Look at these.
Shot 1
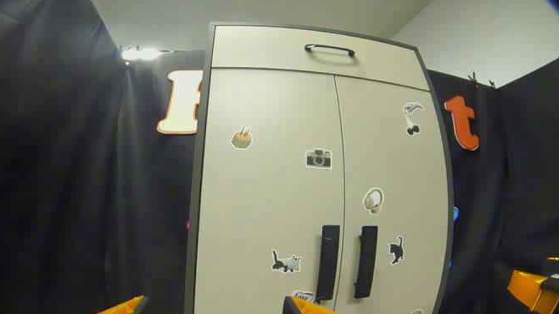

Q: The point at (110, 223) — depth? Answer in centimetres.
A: 81.0 centimetres
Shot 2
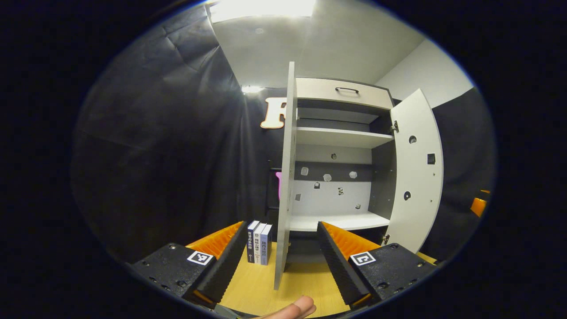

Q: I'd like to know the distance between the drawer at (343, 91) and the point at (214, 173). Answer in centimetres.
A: 87.1 centimetres
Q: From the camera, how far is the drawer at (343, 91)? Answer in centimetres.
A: 54.6 centimetres
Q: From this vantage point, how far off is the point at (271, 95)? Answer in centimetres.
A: 109.5 centimetres
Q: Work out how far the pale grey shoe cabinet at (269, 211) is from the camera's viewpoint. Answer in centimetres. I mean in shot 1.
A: 43.8 centimetres
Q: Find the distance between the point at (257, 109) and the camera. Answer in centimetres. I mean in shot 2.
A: 109.0 centimetres
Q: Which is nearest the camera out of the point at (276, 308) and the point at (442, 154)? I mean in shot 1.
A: The point at (276, 308)
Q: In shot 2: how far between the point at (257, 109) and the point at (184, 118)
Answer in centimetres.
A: 68.8 centimetres
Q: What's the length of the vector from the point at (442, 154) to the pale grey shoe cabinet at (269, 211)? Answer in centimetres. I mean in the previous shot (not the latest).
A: 41.7 centimetres
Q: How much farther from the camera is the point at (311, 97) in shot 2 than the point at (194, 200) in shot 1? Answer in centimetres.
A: 13.7 centimetres
